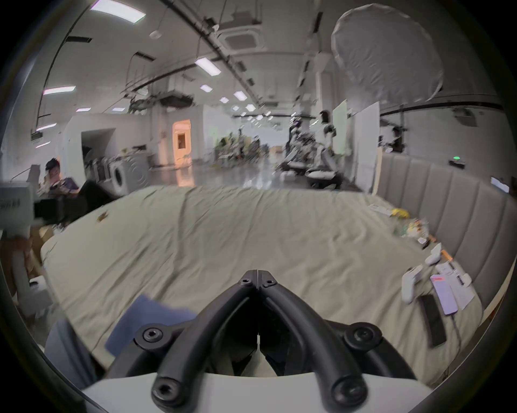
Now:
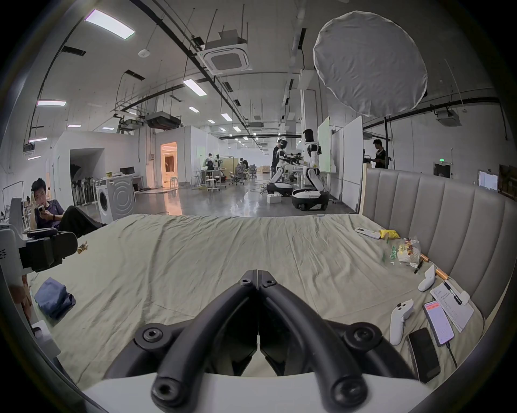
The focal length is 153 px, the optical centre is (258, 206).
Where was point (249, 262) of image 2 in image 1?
[273, 224]
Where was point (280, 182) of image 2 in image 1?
[294, 161]
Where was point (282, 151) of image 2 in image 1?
[297, 130]
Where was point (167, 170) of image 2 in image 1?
[180, 147]
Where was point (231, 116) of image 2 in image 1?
[244, 95]
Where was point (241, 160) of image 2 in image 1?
[255, 138]
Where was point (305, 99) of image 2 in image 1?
[321, 81]
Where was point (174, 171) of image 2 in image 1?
[187, 148]
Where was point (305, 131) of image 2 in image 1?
[321, 113]
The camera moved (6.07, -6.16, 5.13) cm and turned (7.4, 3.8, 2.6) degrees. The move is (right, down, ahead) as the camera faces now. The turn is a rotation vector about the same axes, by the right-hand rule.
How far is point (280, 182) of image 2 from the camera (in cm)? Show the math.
Same point in image 1: (294, 161)
Lens distortion: small
With the camera's turn undone = (294, 161) rotated by (-7.4, -3.8, -2.6) degrees = (281, 181)
Disparity in x = 281 − 280 = 1 px, too small to triangulate
Estimated depth ≈ 410.9 cm
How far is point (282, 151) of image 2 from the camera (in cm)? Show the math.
Same point in image 1: (297, 130)
Lens distortion: too large to triangulate
Estimated depth ≈ 381.1 cm
